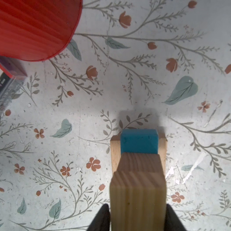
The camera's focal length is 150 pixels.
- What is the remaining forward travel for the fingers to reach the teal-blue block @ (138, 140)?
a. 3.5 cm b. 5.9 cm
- a
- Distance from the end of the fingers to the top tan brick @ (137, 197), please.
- 2.5 cm
